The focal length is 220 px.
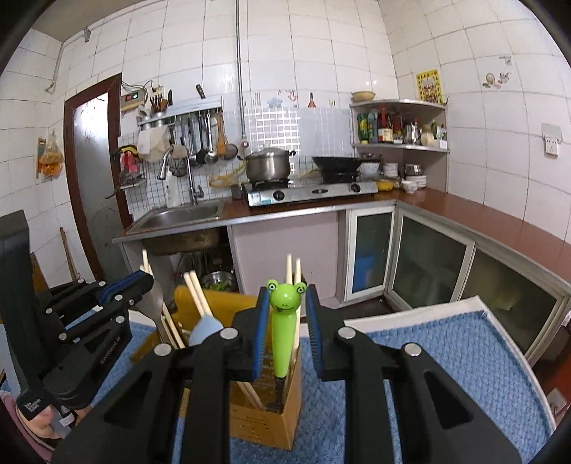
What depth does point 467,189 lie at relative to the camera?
1.084 metres

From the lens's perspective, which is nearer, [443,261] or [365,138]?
[443,261]

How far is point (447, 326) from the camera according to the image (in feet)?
0.960

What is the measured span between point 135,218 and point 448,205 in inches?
81.96

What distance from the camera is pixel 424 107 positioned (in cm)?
115.7

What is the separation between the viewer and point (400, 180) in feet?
4.591

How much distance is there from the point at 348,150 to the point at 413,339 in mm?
1557

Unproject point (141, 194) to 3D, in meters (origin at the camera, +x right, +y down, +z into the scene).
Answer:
(-1.046, -0.290, 1.328)

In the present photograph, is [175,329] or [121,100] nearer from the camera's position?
[175,329]

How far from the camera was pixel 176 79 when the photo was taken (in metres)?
1.108

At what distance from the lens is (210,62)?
3.678 feet

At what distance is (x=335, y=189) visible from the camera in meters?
1.108

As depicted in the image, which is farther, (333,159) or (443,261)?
(333,159)

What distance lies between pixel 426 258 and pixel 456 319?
0.780 meters

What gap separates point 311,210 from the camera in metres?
1.015

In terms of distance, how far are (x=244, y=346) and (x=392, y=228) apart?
1279 mm

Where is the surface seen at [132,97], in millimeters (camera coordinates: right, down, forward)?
(-1081, -964, 1036)

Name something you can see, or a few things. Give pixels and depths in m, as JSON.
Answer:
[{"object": "thin metal spoon", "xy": [154, 298], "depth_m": 0.182}, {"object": "lime-green frog-headed fork", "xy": [284, 330], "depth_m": 0.123}, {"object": "mustard-yellow perforated plastic utensil holder", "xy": [266, 418], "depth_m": 0.116}]
